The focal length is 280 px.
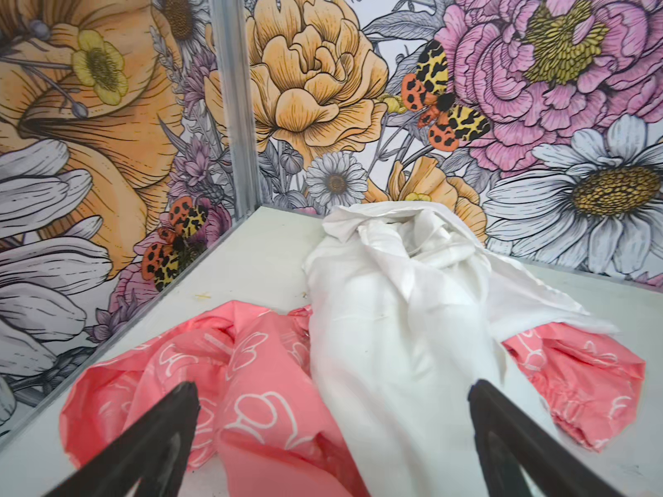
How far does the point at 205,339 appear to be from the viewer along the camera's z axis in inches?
10.64

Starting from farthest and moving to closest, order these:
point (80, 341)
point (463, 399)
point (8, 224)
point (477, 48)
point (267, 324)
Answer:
point (477, 48) > point (80, 341) > point (8, 224) > point (267, 324) > point (463, 399)

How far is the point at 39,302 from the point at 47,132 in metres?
0.164

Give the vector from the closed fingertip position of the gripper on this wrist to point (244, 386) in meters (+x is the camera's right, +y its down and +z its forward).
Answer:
(-0.053, 0.030, 0.077)

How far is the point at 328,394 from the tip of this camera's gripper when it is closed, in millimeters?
94

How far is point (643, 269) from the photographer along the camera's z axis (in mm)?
470

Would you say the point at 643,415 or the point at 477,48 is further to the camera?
the point at 477,48

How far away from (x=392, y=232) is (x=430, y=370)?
0.583ft

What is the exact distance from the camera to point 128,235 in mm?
378

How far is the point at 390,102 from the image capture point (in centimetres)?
45.5

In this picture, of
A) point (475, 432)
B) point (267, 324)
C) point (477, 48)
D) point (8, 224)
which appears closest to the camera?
point (475, 432)

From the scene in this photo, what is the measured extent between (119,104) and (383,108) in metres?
0.371

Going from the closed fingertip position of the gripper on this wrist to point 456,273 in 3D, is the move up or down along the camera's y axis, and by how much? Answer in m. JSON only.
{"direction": "up", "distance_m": 0.024}

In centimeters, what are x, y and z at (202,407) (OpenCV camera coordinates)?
(-9.7, 11.1, 21.5)

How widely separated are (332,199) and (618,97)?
0.454m

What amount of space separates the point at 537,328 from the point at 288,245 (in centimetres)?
36.0

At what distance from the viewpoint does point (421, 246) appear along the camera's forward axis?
1.034 feet

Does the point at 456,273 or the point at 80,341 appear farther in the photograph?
the point at 80,341

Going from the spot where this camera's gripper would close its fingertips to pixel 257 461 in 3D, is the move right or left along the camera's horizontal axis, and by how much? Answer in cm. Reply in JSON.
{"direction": "left", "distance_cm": 3.8}

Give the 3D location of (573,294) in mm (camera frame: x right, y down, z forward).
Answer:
(372, 65, 425)

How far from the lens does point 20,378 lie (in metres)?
0.300

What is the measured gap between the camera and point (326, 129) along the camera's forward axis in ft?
1.682

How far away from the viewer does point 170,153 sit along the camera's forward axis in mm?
414

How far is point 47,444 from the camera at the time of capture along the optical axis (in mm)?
252

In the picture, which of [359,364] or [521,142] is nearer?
[359,364]

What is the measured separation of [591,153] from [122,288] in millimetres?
701

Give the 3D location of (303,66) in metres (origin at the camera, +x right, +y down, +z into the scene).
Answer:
(-0.048, -0.292, 0.469)
